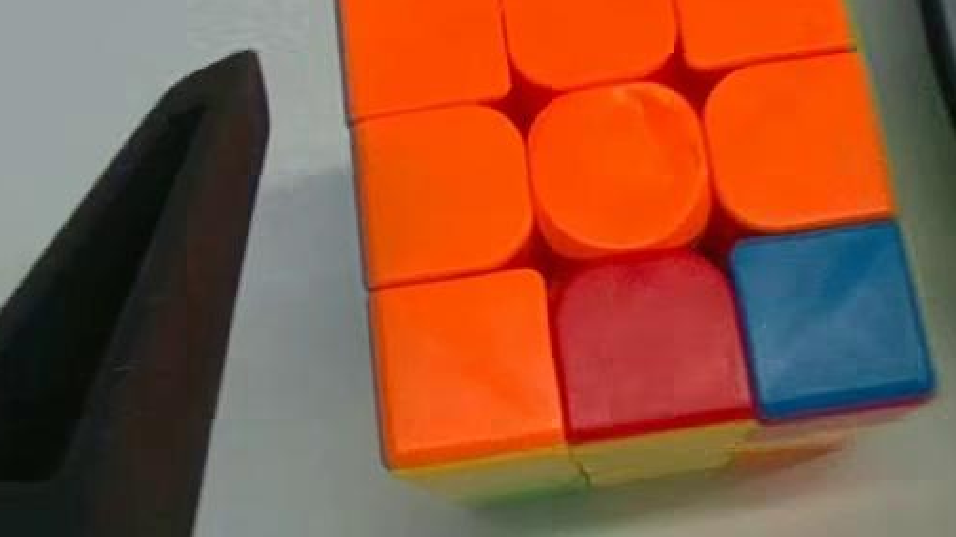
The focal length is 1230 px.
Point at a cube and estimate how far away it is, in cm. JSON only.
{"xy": [640, 294], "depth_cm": 13.1}
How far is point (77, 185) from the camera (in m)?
0.20
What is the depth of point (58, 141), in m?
0.20
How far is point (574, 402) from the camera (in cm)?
12.8
